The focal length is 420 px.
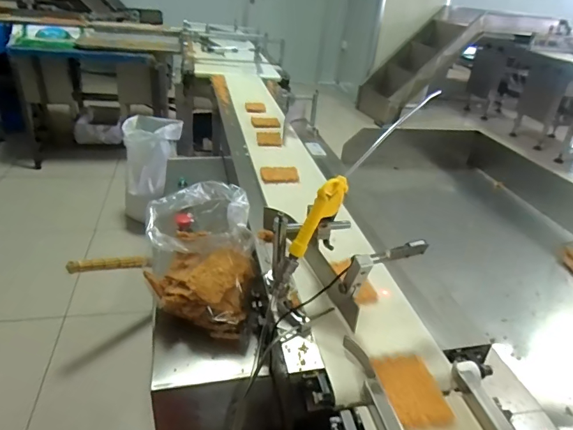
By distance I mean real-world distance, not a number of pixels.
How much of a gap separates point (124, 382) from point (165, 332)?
611 millimetres

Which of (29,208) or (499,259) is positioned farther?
(29,208)

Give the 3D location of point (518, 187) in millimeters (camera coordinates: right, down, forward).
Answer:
(593, -71, 1070)

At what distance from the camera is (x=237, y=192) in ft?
2.44

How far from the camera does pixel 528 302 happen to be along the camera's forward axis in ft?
2.24

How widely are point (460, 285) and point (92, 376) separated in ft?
3.53

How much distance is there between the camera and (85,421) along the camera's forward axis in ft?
3.67

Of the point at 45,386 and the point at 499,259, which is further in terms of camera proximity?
the point at 45,386

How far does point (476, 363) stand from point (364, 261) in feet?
0.69

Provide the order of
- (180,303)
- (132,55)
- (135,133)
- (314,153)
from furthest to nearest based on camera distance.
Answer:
(132,55) > (135,133) > (314,153) > (180,303)

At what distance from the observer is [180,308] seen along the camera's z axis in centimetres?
68.8

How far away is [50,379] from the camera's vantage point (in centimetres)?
125.0

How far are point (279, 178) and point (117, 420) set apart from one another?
0.77 meters

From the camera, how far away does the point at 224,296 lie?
2.211 feet

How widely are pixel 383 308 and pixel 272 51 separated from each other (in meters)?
1.81

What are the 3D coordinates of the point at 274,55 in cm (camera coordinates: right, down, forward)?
(-6.0, -80.9, 212.8)

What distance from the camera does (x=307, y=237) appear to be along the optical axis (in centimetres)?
60.1

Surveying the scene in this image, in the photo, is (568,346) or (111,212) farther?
(111,212)

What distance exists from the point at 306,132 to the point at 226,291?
2.348 ft

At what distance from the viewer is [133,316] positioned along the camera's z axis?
1.42 metres

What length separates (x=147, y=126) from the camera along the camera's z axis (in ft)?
6.25

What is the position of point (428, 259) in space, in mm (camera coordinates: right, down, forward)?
(256, 80, 755)

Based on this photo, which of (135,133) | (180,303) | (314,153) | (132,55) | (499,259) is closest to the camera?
(180,303)
